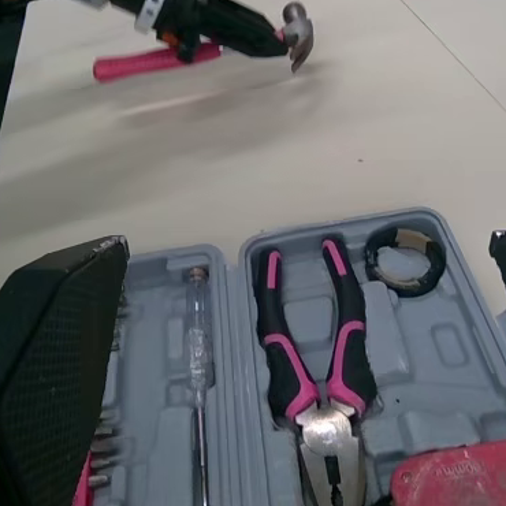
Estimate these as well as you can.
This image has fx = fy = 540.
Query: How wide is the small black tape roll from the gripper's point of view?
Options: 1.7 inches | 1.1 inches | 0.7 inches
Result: 1.7 inches
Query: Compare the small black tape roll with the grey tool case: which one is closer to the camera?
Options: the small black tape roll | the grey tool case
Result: the grey tool case
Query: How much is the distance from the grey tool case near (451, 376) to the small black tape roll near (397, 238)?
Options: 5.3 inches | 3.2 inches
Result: 3.2 inches
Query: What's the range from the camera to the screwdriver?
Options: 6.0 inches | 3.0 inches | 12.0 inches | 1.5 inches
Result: 12.0 inches
